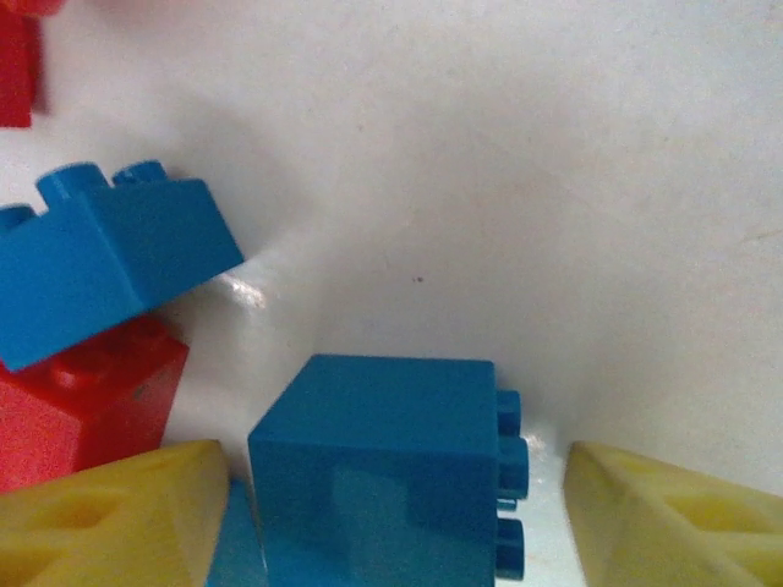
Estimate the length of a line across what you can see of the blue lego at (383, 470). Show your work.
Physical size: about 4.3 cm
Edge pixels: (252, 470), (527, 470)
Size in pixels = 527 - 252 = 275 px
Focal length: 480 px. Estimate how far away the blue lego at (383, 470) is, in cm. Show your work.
Depth = focal length * physical size / size in pixels = 480 * 4.3 / 275 = 7.5 cm
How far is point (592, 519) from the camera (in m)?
0.083
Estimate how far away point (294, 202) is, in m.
0.094
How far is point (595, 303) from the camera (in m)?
0.089
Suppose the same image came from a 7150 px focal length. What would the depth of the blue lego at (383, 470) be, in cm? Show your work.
Depth = focal length * physical size / size in pixels = 7150 * 4.3 / 275 = 111.8 cm
